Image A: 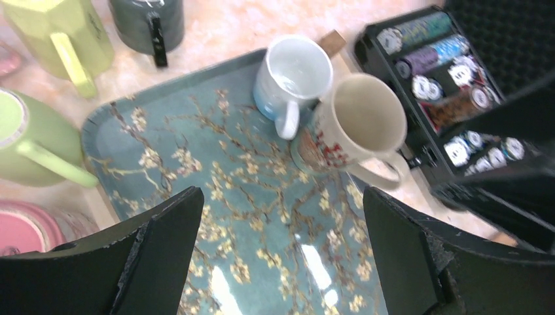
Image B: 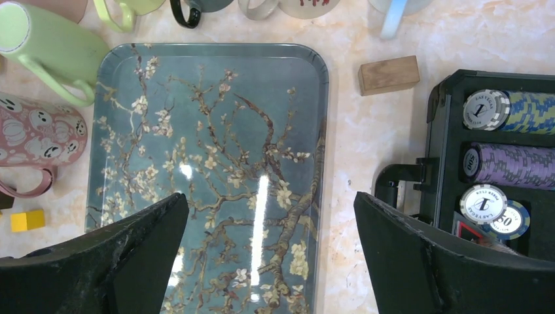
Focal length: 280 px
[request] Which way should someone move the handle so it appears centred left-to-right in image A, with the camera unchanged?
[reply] right
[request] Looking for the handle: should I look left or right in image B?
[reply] left
